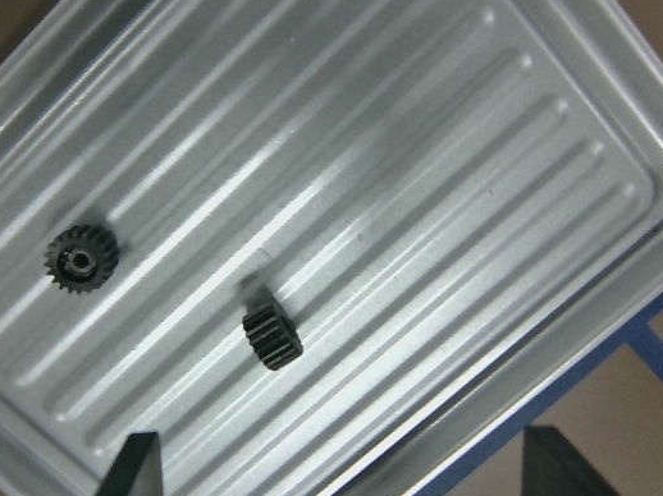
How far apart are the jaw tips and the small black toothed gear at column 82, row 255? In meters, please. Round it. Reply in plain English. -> The gap from the gripper tips to the small black toothed gear at column 82, row 255 is around 0.10 meters.
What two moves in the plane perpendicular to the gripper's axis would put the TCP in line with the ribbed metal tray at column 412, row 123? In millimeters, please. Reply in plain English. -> The sideways and vertical offset from the gripper's axis to the ribbed metal tray at column 412, row 123 is 27 millimeters to the right and 88 millimeters up.
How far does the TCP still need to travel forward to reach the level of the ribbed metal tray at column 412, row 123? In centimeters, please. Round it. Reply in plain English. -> The forward offset of the ribbed metal tray at column 412, row 123 from the gripper's fingertips along the gripper's pointing direction is 5 centimeters.
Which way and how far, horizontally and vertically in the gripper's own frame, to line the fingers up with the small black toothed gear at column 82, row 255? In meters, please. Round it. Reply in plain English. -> In gripper coordinates, pointing the fingers straight at the small black toothed gear at column 82, row 255 calls for a shift of 0.08 meters to the left and 0.04 meters up.
